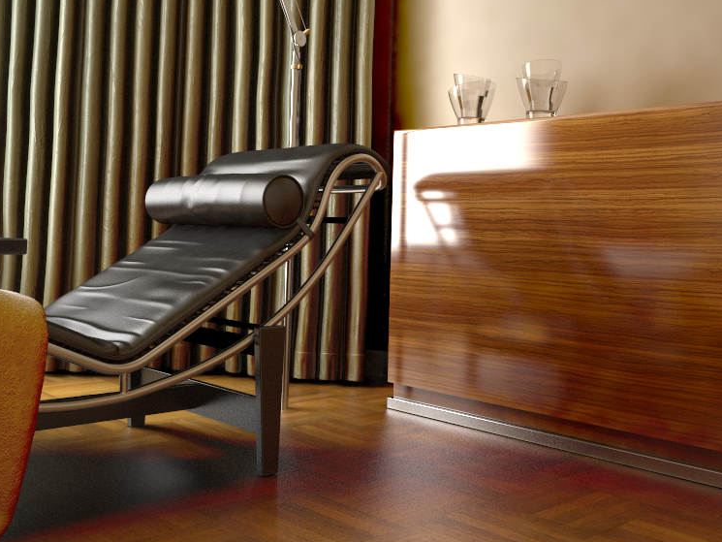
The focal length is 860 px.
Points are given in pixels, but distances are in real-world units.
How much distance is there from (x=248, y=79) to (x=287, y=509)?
189cm

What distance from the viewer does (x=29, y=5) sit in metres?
3.21

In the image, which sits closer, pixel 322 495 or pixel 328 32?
pixel 322 495

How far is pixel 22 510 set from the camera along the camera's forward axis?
5.73 ft

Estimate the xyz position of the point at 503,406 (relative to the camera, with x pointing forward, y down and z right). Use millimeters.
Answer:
(2504, 384, 407)

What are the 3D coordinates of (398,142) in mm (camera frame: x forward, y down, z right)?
(2751, -418, 123)

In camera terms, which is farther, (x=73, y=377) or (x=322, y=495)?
(x=73, y=377)

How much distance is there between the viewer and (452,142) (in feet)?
8.49

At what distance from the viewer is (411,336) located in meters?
2.72

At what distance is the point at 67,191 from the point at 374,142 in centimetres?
120

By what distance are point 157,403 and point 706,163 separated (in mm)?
1454

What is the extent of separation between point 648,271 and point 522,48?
3.64ft

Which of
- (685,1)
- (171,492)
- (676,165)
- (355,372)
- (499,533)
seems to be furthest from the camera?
(355,372)

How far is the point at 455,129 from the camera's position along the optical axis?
2573 mm

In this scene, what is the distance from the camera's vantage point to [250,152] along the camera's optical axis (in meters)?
2.46

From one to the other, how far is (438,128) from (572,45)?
0.57 meters

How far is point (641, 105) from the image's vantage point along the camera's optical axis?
261 centimetres

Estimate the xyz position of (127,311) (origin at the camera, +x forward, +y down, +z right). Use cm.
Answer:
(199, 9, -54)

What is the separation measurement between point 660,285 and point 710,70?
75 cm

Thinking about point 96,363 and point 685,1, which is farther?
point 685,1

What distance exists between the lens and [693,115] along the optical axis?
6.68ft

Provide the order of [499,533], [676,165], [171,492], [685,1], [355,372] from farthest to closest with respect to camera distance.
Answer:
[355,372] > [685,1] > [676,165] > [171,492] > [499,533]

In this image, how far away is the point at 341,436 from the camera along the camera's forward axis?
2.42 m
